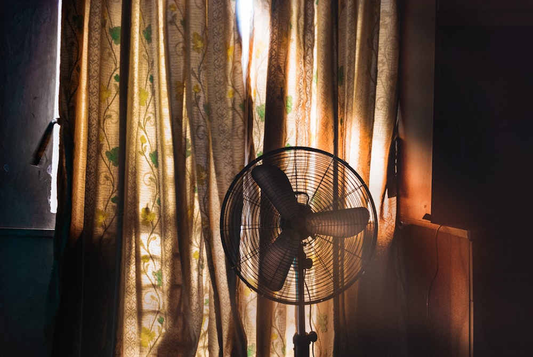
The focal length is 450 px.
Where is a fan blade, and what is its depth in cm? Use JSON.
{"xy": [338, 222], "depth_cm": 122.9}
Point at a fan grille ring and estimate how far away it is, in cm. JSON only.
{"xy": [267, 225], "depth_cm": 130.4}
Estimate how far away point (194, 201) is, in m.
1.65
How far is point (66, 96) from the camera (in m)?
1.62
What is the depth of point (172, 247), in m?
1.64
